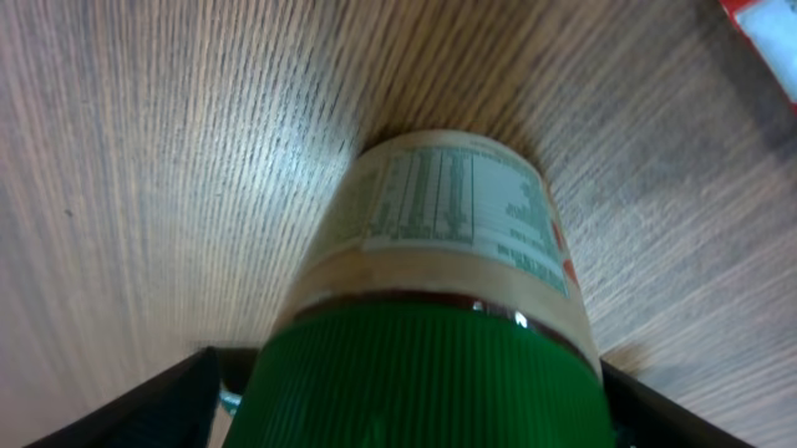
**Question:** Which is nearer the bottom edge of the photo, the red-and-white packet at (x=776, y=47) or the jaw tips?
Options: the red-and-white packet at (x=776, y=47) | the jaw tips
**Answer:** the jaw tips

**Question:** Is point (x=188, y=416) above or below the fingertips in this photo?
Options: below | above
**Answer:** below

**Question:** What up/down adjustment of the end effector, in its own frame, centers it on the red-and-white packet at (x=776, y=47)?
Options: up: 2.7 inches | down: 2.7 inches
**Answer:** up: 2.7 inches

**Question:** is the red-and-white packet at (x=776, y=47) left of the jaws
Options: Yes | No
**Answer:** No

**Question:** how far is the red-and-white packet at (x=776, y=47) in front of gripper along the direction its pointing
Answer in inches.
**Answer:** 0.7 inches

